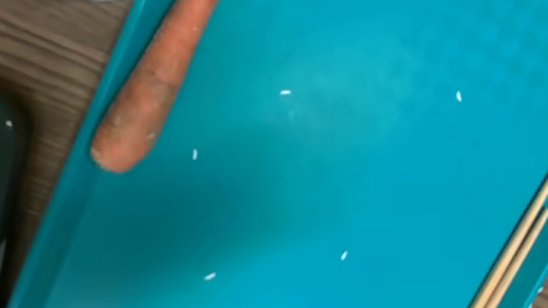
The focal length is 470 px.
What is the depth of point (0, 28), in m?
0.24
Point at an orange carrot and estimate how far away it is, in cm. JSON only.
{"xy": [137, 115], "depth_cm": 23.4}
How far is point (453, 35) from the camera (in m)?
0.28
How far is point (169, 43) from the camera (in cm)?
23.6
